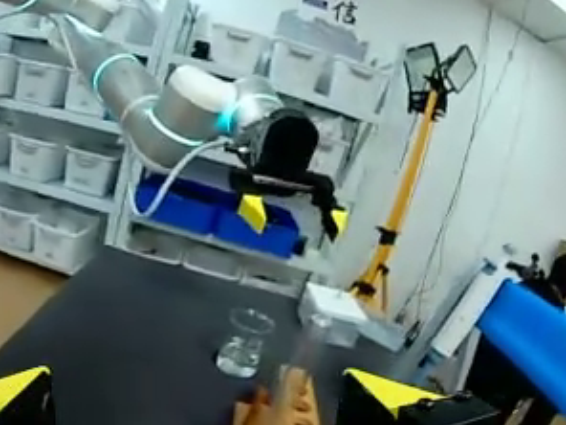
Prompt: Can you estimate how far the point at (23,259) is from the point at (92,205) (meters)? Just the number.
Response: 0.646

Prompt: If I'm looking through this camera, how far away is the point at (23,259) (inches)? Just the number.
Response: 81.3

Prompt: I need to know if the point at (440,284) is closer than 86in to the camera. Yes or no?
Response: no

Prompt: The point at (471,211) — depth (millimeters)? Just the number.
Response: 2742

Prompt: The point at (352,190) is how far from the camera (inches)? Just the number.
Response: 88.2

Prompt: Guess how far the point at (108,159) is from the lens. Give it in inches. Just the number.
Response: 77.2

